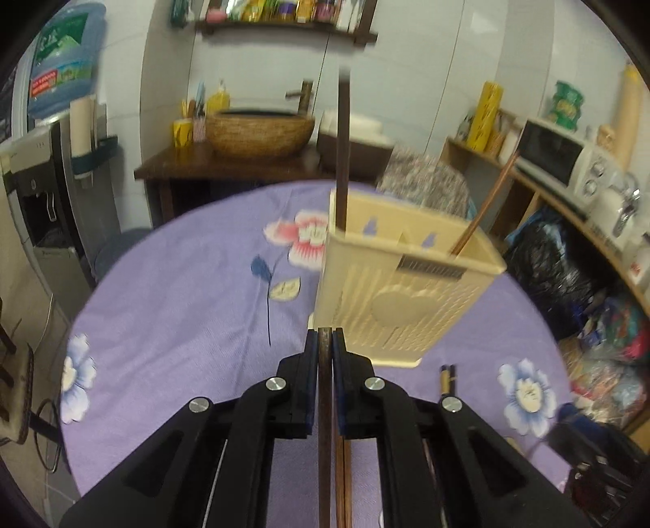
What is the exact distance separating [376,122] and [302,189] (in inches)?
13.52

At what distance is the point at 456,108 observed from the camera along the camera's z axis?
36.88 inches

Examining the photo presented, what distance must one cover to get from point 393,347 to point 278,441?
0.470 ft

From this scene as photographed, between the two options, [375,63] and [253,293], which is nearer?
[253,293]

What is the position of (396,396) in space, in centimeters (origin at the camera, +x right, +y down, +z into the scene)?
(2.3, 4.0, 7.1)

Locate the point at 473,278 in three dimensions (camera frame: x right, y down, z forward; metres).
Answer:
(0.113, 0.005, 0.166)

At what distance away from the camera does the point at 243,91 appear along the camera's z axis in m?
0.831

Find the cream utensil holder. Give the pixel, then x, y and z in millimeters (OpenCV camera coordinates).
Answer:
(402, 297), at (59, 18, 182)

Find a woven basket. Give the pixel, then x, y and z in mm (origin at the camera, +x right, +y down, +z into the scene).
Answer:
(260, 130), at (-185, -407, 612)

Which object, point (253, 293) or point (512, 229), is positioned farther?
point (512, 229)

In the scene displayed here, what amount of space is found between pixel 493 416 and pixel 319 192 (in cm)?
50.5

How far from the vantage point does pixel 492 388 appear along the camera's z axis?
245mm

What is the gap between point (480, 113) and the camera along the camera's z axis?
791 mm

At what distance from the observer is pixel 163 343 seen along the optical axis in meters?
0.219

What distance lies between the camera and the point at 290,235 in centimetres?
40.2

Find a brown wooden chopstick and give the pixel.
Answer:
[324,406]

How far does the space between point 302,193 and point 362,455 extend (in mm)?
466

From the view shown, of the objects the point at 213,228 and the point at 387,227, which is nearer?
the point at 387,227

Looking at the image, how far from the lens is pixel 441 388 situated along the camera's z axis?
24.2cm

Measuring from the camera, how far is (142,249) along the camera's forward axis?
312 mm
